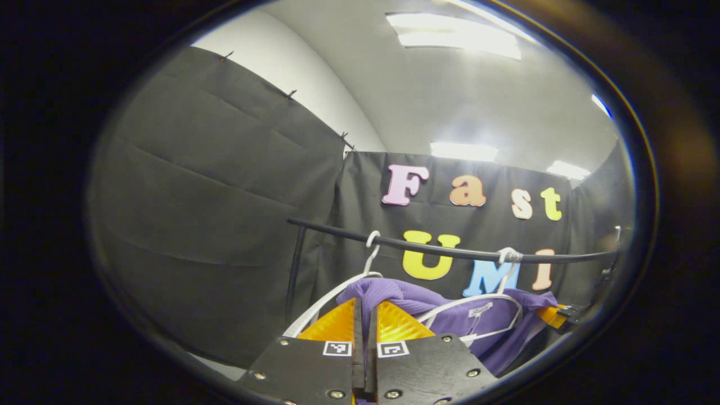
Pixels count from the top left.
Compute the depth of the surface at 247,290 in camera coordinates.
68.0 cm, roughly.

whether the surface at 381,214 is farther from the viewer than the surface at 405,114
Return a boolean.
False

What's the z-distance of the surface at 308,167 from the camera?
It's roughly 114.6 cm from the lens.

What is the distance between the camera and the surface at 448,209?
It's about 101.8 cm away.

What is the depth value of the surface at 509,182?
The camera is 93.3 cm from the surface at 509,182.

Give me the depth of the surface at 322,158.
The surface at 322,158 sits about 127.1 cm away.

